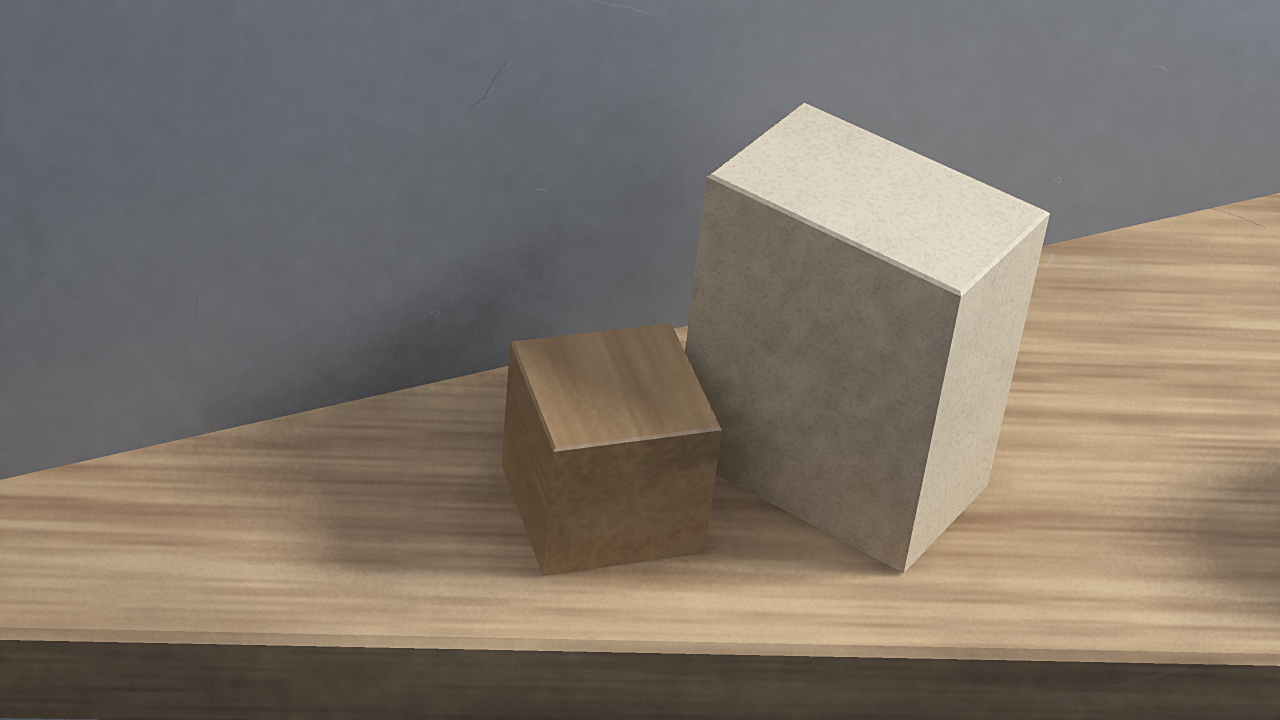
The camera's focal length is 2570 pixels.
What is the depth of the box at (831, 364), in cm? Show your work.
Physical span ≈ 9.5 cm
Endpoints: (770, 502), (925, 157)
Span in pixels = √((925 − 770)² + (502 − 157)²) = 378 px
Distance = focal length × physical span / span in pixels = 2570 × 9.5 / 378 = 64.6 cm
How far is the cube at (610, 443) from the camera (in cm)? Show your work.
Physical span ≈ 5.6 cm
Endpoints: (597, 332), (626, 563)
Span in pixels = √((626 − 597)² + (563 − 332)²) = 233 px
Distance = focal length × physical span / span in pixels = 2570 × 5.6 / 233 = 61.8 cm
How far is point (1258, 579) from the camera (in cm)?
63.5
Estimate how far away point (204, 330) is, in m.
0.623
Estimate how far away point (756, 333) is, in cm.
61.4
